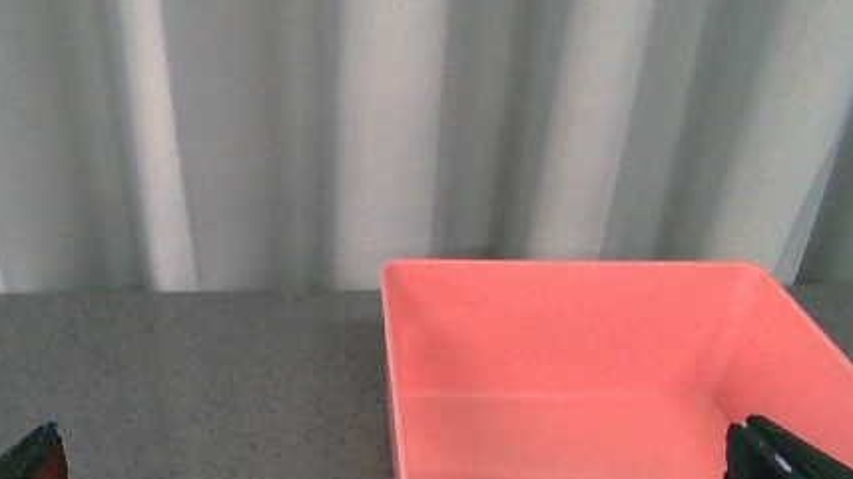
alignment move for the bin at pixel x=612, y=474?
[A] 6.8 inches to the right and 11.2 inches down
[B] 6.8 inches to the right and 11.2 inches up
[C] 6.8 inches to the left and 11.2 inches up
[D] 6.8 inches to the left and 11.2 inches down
A
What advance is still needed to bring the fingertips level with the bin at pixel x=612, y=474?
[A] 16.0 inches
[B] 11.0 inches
B
